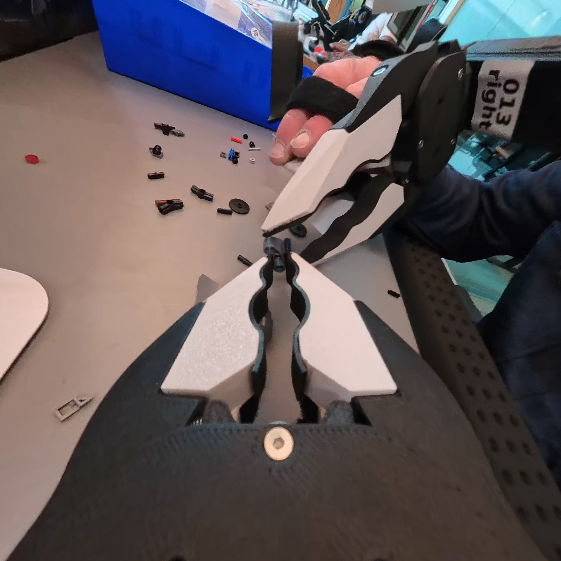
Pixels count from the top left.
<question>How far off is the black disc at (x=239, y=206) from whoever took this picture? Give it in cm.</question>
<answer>About 27.1 centimetres.</answer>
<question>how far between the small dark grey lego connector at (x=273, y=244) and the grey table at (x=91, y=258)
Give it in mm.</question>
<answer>About 142 millimetres apart.</answer>
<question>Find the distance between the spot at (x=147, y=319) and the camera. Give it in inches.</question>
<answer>6.6 inches from the camera.</answer>
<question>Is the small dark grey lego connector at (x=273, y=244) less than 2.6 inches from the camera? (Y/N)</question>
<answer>N</answer>
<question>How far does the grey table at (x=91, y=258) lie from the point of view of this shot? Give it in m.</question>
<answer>0.176 metres, roughly.</answer>
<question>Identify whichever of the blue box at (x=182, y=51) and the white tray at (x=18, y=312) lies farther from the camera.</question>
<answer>The blue box is farther.</answer>
